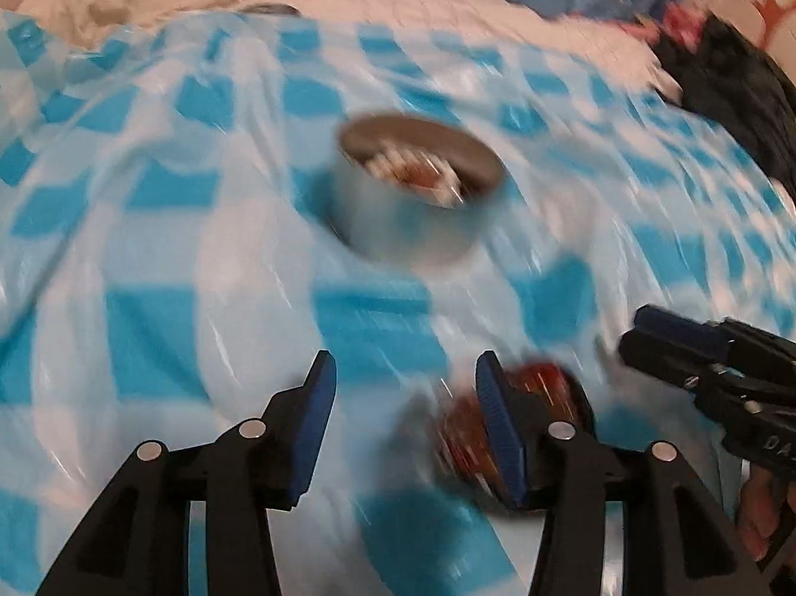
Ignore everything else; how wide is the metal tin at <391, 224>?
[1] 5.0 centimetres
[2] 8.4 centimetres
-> 2
